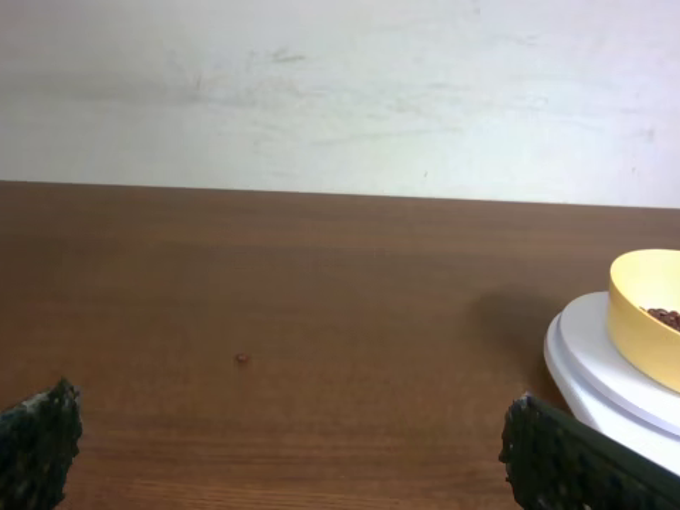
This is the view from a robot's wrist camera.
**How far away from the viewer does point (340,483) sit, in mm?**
Estimated at 266 millimeters.

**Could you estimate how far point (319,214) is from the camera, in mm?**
575 millimeters or so.

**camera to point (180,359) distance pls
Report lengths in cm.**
Point (180,359) sits about 34.1 centimeters away.

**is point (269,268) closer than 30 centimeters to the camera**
No

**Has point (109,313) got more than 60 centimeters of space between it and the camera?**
No

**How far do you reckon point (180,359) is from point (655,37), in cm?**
Roughly 60.9 centimeters in a straight line.

